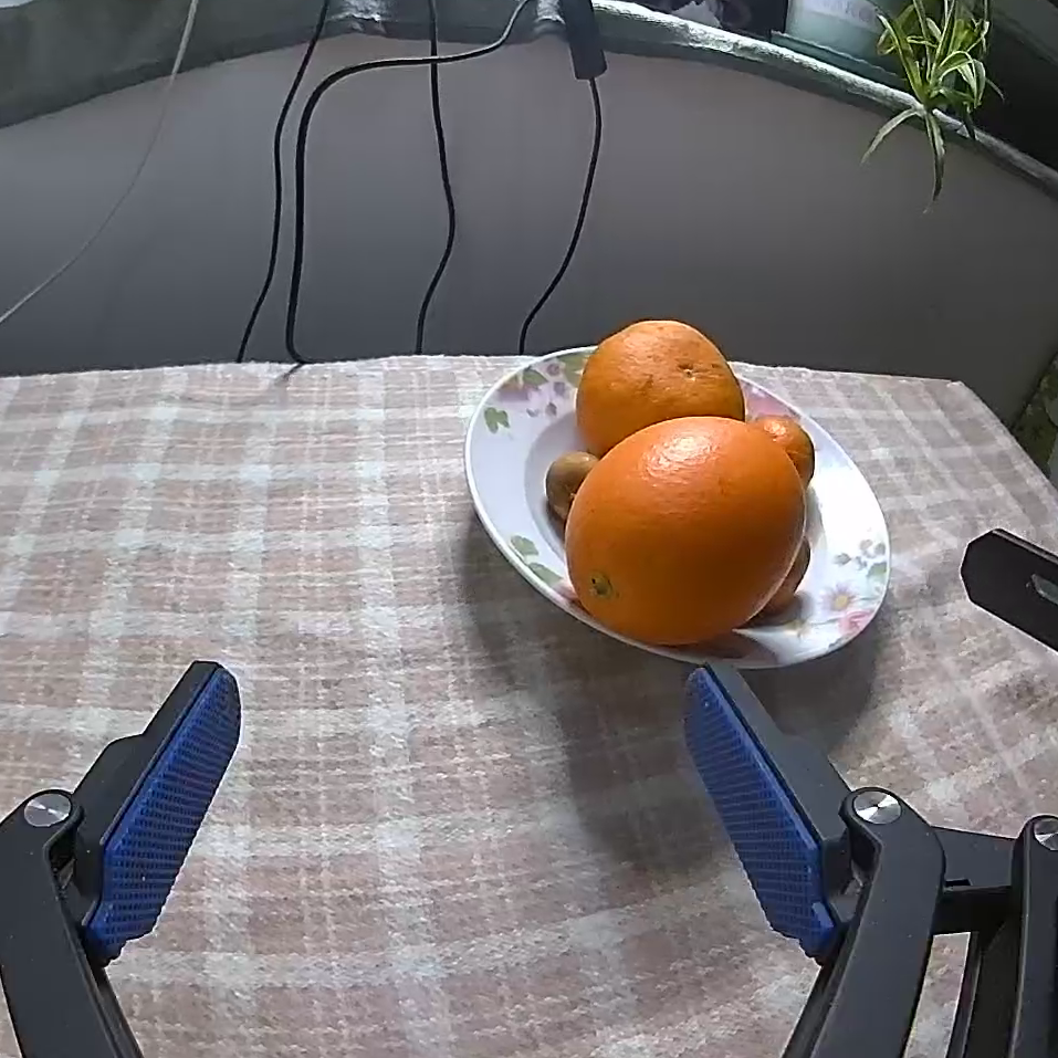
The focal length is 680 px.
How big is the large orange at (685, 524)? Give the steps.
Real size ~ 6.1 cm
Edges: (685, 418), (685, 643)
Size in pixels = 643 - 418 = 225 px
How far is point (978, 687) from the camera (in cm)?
22.1
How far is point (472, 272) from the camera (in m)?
0.466
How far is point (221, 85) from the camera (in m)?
0.346
